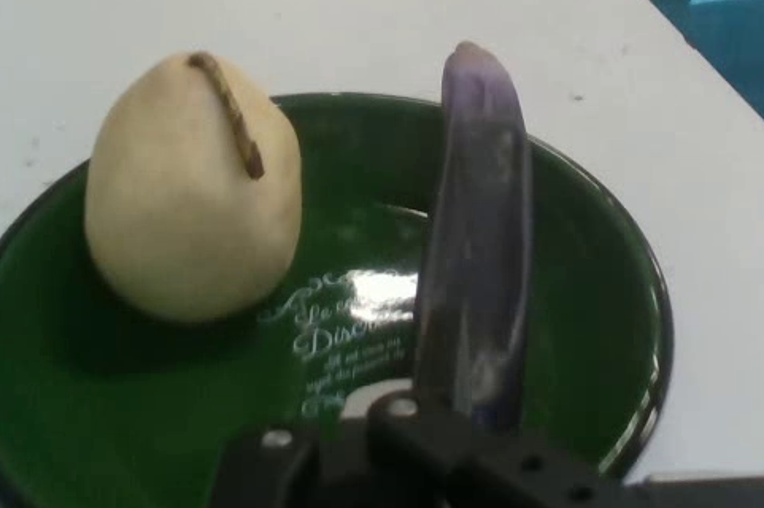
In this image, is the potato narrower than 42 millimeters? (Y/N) N
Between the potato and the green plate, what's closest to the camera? potato
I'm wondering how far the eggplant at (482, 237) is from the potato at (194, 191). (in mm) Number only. 91
